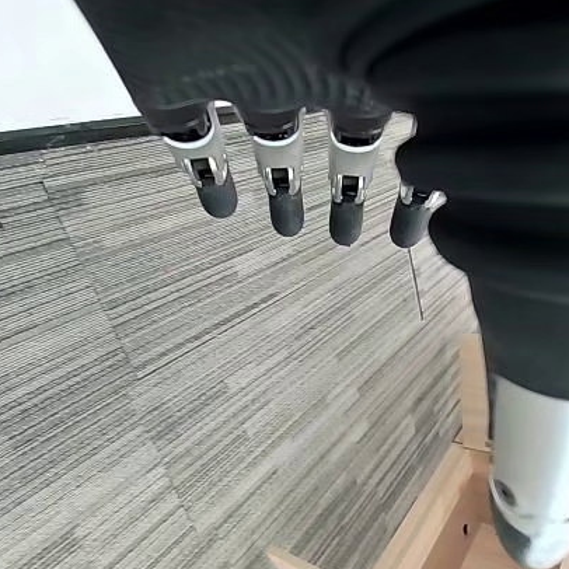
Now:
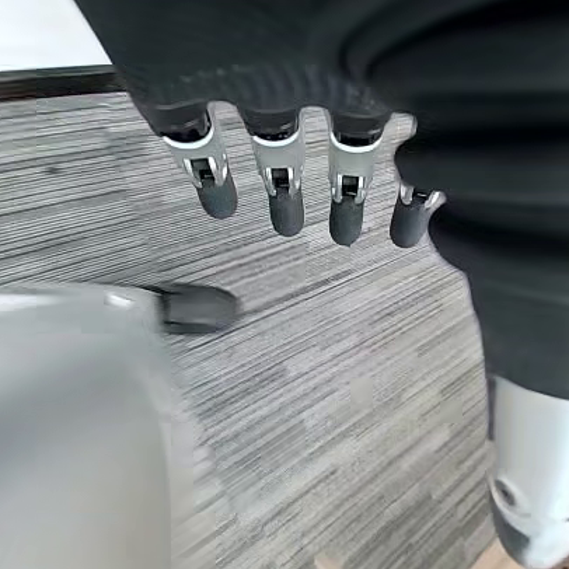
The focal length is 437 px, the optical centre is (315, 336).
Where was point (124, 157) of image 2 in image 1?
[63, 208]
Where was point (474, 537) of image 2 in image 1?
[393, 510]
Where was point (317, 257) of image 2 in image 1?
[246, 283]
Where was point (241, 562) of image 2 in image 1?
[201, 566]
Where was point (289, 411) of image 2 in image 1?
[233, 423]
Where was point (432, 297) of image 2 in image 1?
[345, 309]
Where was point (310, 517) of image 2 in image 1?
[258, 515]
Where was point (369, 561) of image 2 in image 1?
[310, 545]
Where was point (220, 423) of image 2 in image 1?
[173, 442]
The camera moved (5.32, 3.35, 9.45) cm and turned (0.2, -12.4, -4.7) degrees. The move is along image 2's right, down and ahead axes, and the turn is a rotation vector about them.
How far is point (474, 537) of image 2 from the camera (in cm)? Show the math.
Same point in image 1: (393, 510)
Lens distortion: small
Corrected for the turn = (393, 510) rotated by (-0.2, 12.4, 4.7) degrees = (480, 533)
Shift in x = 480 - 474 = 6 px, too small to triangulate
Estimated depth ≈ 101.4 cm
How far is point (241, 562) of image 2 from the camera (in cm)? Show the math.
Same point in image 1: (201, 566)
Lens distortion: small
Corrected for the turn = (201, 566) rotated by (-0.2, 12.4, 4.7) degrees = (280, 554)
Shift in x = 280 - 241 = 39 px
Pixels from centre = 280 - 315 = -35 px
Depth = (focal length * move right - pixels from centre * move ahead) / shift = (437 * 5.32 - (-35) * 9.45) / 39 = (2324.84 - (-330.75)) / 39 = 2655.59 / 39 = 68.1 cm
